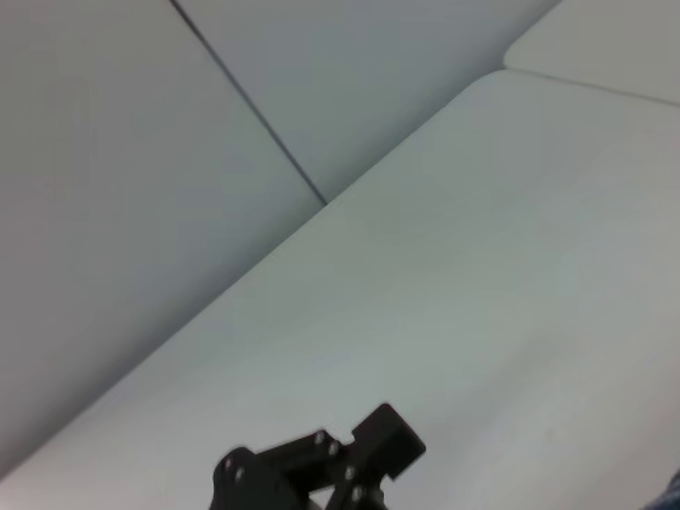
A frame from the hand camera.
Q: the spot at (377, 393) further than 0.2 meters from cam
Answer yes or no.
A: Yes
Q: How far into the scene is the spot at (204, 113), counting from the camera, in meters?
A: Roughly 0.683 meters.
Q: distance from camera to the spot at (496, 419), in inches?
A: It's roughly 18.1 inches from the lens.
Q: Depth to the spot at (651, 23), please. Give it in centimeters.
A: About 66.0 centimeters from the camera.
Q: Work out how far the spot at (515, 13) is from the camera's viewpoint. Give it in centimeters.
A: I'd say 76.0 centimeters.
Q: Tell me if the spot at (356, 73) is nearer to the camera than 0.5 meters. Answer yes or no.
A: No
